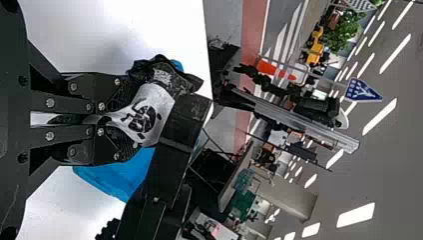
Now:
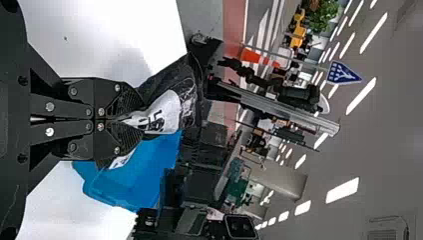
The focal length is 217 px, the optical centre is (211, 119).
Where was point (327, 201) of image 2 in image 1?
[338, 225]
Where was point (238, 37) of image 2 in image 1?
[256, 48]
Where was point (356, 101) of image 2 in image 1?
[375, 121]
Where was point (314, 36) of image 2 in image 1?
[332, 54]
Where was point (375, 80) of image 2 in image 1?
[396, 101]
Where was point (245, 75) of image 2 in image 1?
[261, 83]
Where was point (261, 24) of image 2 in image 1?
[279, 37]
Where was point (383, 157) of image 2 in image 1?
[403, 183]
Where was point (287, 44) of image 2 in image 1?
[304, 60]
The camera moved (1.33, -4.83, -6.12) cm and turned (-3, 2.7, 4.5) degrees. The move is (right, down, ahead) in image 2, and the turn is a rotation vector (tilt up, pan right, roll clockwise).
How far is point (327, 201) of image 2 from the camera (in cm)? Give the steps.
Same point in image 1: (338, 225)
Lens distortion: small
With the camera's turn undone = (338, 225) rotated by (3, -2.7, -4.5) degrees = (329, 199)
Disparity in x = 329 - 327 = 2 px, too small to triangulate
Depth by eye: about 449.6 cm
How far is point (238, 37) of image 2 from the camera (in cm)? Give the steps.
Same point in image 1: (256, 48)
Lens distortion: small
With the camera's turn undone = (256, 48) rotated by (3, -2.7, -4.5) degrees = (240, 33)
Disparity in y = 33 - 37 = -4 px, too small to triangulate
Depth by eye: about 361.6 cm
